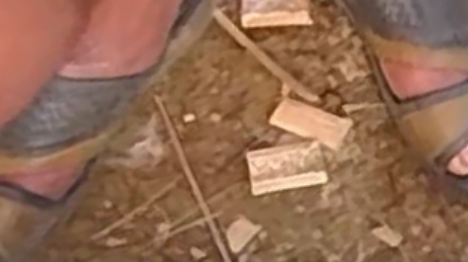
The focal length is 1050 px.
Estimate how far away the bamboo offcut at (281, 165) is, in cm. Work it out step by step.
Endpoints: (248, 174), (324, 161)
Physical size ≈ 4.6 cm
Size in pixels = sqrt((324 - 248)^2 + (174 - 161)^2) = 77 px
Depth = focal length * physical size / size in pixels = 1050 * 4.6 / 77 = 62.7 cm
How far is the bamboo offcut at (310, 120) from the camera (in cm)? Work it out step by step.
Endpoints: (274, 108), (346, 137)
Physical size ≈ 4.8 cm
Size in pixels = sqrt((346 - 274)^2 + (137 - 108)^2) = 78 px
Depth = focal length * physical size / size in pixels = 1050 * 4.8 / 78 = 64.6 cm
